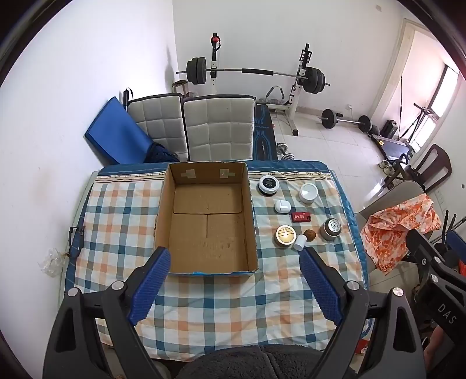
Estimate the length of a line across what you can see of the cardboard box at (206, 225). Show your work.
Physical size ≈ 34.8 cm
Edges: (206, 161), (206, 274)
Size in the image = 274 - 161 = 113 px
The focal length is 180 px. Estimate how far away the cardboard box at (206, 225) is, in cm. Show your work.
Distance = focal length · physical size / size in the image = 180 · 34.8 / 113 = 55.4 cm
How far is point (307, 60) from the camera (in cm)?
141.9
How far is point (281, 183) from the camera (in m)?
0.66
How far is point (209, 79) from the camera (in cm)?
179.9
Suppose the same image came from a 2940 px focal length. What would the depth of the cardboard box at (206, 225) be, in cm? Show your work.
Distance = focal length · physical size / size in the image = 2940 · 34.8 / 113 = 905.4 cm
